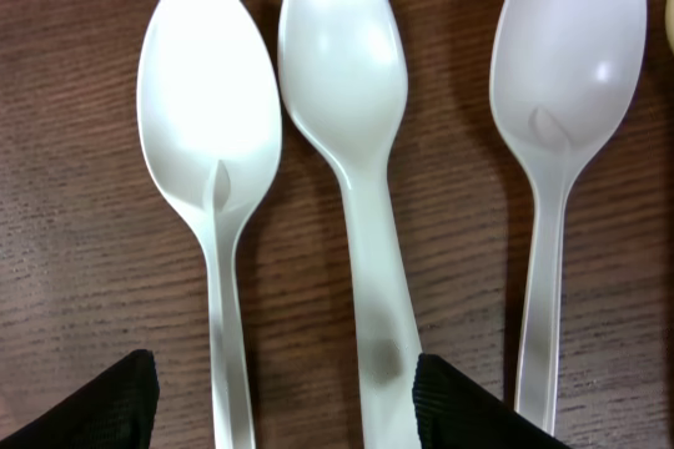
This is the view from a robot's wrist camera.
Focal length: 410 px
<question>What's the distance between the gripper's fingertips and the white table spoon at [340, 48]?</question>
<answer>Roughly 8.1 cm</answer>
